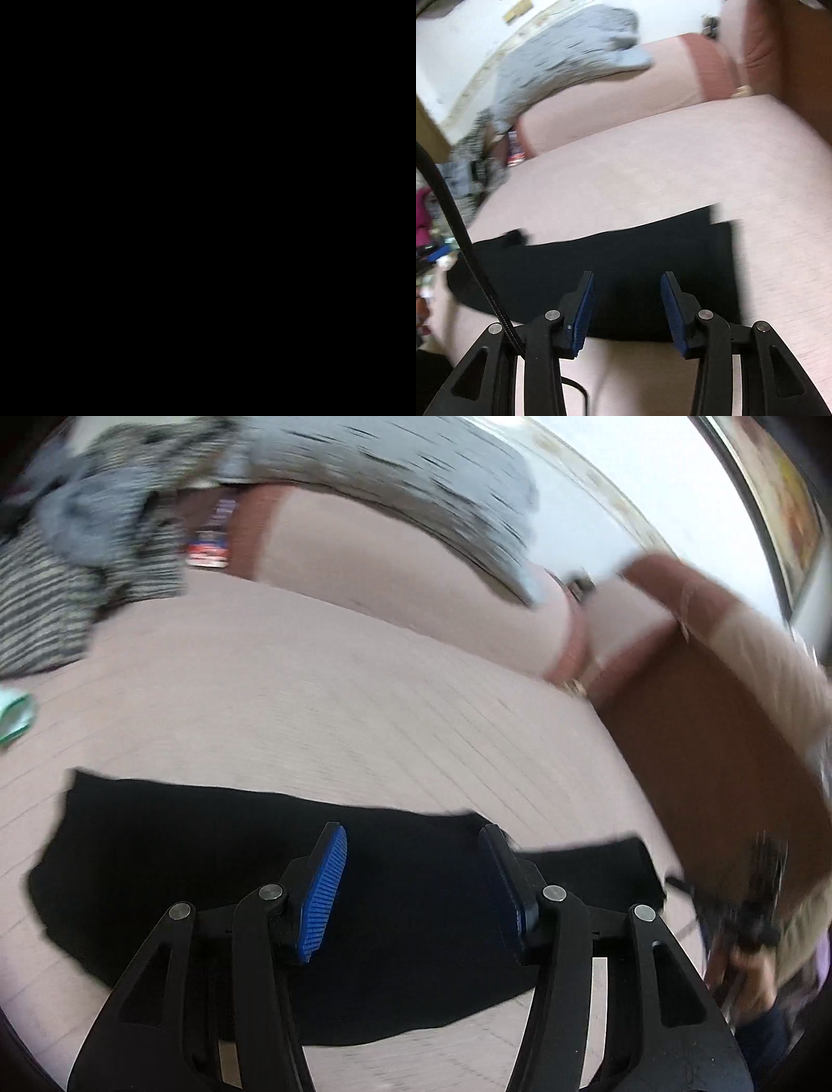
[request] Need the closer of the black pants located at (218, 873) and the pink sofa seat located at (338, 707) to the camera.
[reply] The black pants.
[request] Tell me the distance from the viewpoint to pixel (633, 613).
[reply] About 25.0 in.
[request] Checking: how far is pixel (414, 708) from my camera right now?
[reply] About 14.6 in.
